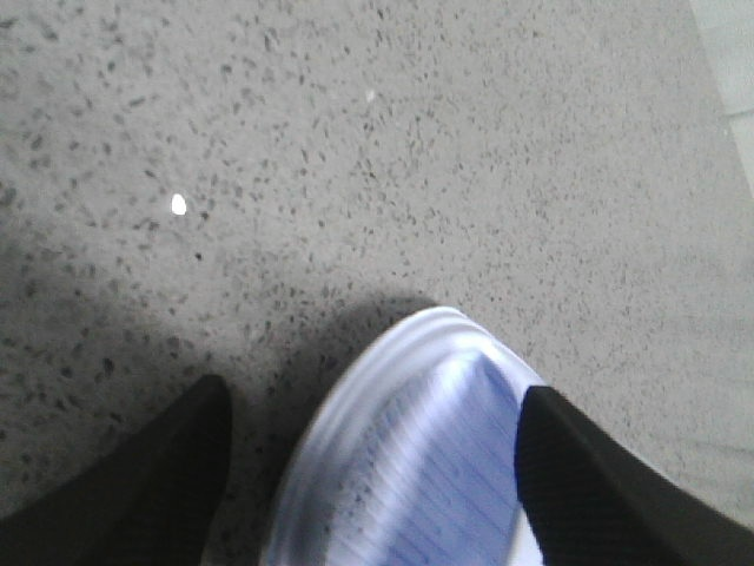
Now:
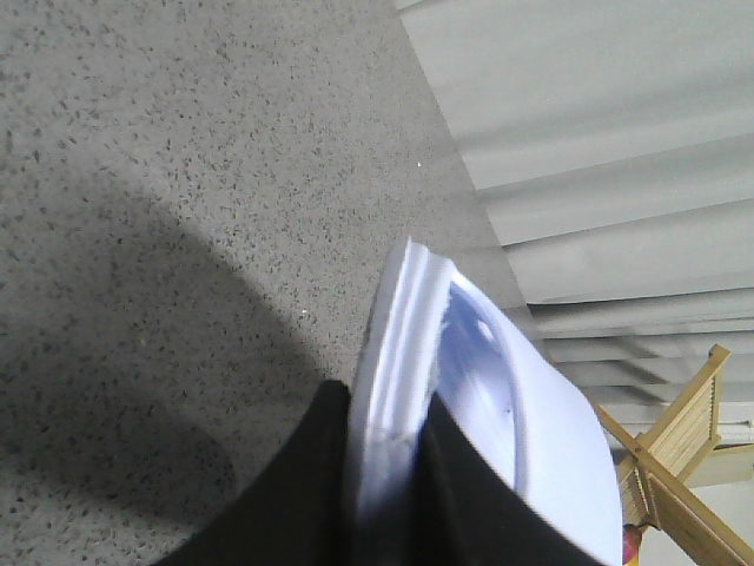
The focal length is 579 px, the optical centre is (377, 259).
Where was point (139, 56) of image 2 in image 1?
[460, 238]
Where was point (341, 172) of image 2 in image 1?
[648, 334]
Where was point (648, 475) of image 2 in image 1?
out of view
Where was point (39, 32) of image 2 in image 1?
[367, 233]
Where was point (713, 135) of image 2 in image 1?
out of view
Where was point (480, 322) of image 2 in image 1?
moved
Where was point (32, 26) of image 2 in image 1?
[361, 227]
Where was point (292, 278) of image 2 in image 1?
hidden
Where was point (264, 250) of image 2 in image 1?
hidden
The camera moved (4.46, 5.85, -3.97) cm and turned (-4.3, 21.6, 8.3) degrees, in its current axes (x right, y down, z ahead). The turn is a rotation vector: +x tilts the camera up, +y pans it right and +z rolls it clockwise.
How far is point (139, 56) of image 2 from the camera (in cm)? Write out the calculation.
Match in image 1: (460, 238)
Lens distortion: small
Corrected for the turn = (460, 238) rotated by (4.3, -21.6, -8.3) degrees = (232, 197)
Disparity in y = 197 − 56 = 141 px
Pixels from centre = 197 − 259 = -62 px
Depth = (focal length × move down − pixels from centre × move ahead) ÷ disparity = (579 × 5.85 − (-62) × (-3.97)) ÷ 141 = (3387.15 − 246.14) ÷ 141 = 3141.01 ÷ 141 = 22.3 cm
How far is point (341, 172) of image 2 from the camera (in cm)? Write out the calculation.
Match in image 1: (648, 334)
Lens distortion: small
Corrected for the turn = (648, 334) rotated by (4.3, -21.6, -8.3) degrees = (416, 264)
Disparity in y = 264 − 172 = 92 px
Pixels from centre = 264 − 259 = 5 px
Depth = (focal length × move down − pixels from centre × move ahead) ÷ disparity = (579 × 5.85 − 5 × (-3.97)) ÷ 92 = (3387.15 − (-19.85)) ÷ 92 = 3407 ÷ 92 = 37.0 cm
